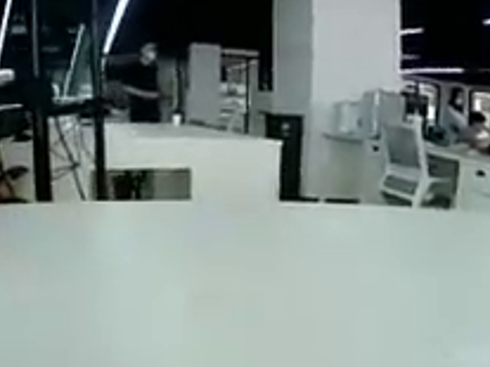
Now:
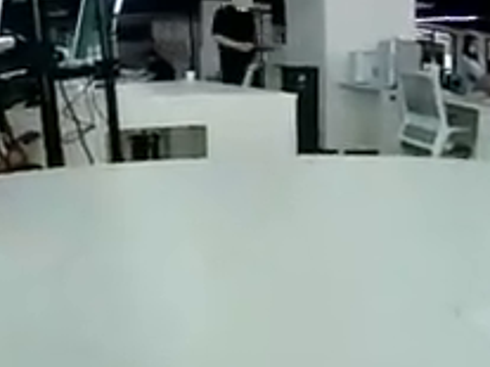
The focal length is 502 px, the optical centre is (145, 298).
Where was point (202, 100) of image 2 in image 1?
[187, 143]
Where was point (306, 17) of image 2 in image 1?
[293, 66]
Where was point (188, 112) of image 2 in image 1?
[173, 155]
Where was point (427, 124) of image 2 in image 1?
[408, 175]
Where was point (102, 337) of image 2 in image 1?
[104, 361]
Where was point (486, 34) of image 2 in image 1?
[470, 86]
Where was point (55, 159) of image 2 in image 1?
[43, 194]
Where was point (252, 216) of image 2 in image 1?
[241, 257]
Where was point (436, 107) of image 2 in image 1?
[418, 158]
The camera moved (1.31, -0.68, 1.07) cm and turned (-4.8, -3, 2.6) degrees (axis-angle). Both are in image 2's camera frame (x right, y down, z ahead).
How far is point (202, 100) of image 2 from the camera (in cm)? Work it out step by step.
In image 1: (187, 143)
Lens distortion: too large to triangulate
Depth by eye ≈ 190.4 cm
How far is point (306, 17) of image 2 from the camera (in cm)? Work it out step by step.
In image 1: (293, 66)
Lens distortion: too large to triangulate
Depth by eye ≈ 423.0 cm
